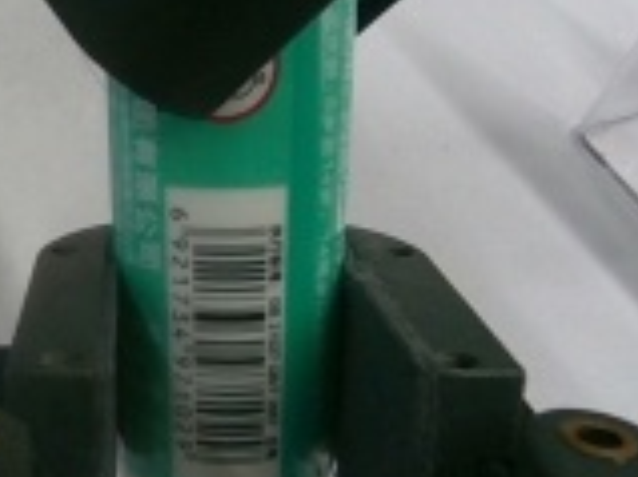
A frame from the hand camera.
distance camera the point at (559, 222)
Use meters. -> 0.242
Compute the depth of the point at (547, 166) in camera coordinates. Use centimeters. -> 25.3
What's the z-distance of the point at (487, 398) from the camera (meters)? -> 0.072
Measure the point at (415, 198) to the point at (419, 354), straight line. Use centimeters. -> 15.7
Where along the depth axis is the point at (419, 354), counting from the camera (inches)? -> 2.9
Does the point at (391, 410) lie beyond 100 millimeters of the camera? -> no
